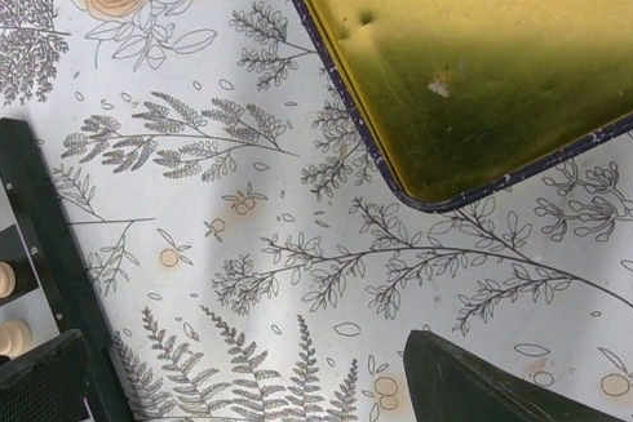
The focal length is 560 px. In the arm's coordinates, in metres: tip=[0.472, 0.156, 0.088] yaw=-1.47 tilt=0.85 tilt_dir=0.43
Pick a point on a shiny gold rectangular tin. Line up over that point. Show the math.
Shiny gold rectangular tin: at (501, 56)
Where the gripper would land: (320, 304)
Gap right in the picture ≈ 0.064 m
Gap up in the picture ≈ 0.090 m
Picture right, in the arm's axes = (cos(yaw), sin(yaw)) = (cos(-1.47), sin(-1.47)) = (0.101, -0.995)
Picture up, in the arm's axes = (-sin(yaw), cos(yaw)) = (0.995, 0.101)
Move = gap right × picture right + gap up × picture up = 0.064 × (0.101, -0.995) + 0.090 × (0.995, 0.101) = (0.096, -0.055) m
Target = tip + move = (0.472, 0.156) + (0.096, -0.055) = (0.568, 0.101) m
Length of the move = √(0.096² + (-0.055)²) = 0.111 m
Lined up to begin with (within 0.02 m)? 0.111 ≥ 0.02, so no
